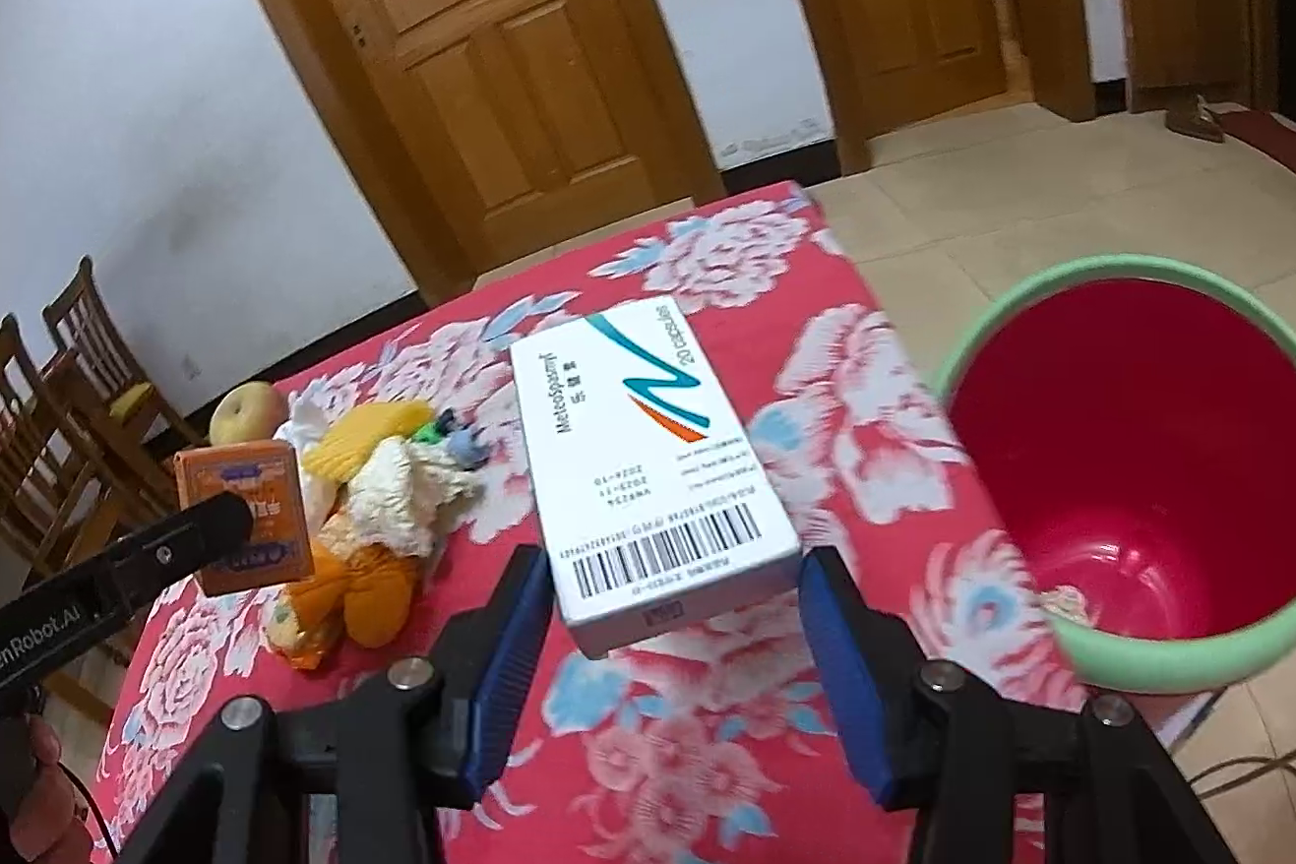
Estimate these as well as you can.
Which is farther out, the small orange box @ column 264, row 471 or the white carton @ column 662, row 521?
The small orange box.

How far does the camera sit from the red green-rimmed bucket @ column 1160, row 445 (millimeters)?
~319 millimeters.

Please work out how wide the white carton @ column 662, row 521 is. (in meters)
~0.047 meters.

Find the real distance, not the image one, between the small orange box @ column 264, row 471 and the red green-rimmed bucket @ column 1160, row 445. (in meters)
~0.498 meters.

